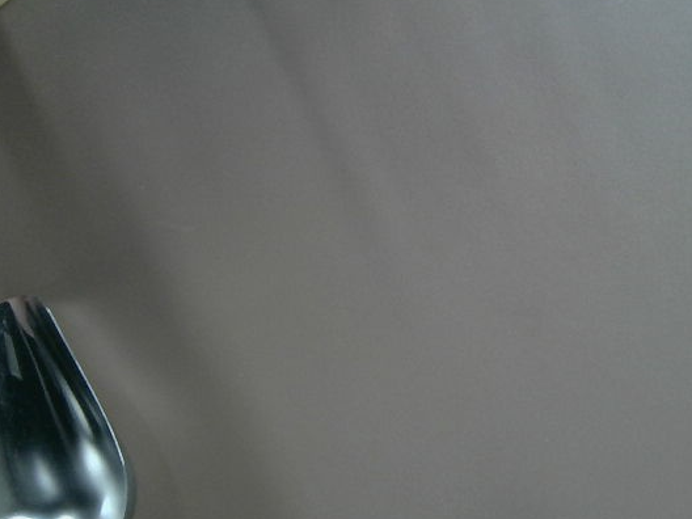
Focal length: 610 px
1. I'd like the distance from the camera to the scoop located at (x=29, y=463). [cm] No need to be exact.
31 cm.
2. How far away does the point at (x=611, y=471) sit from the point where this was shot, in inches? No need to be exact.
Estimated at 13 in.
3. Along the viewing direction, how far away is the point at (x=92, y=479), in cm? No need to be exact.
31 cm, roughly.
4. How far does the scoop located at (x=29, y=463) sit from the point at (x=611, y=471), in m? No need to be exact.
Somewhere around 0.31 m.
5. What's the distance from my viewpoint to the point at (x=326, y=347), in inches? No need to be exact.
Looks like 13 in.
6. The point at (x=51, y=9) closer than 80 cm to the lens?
Yes
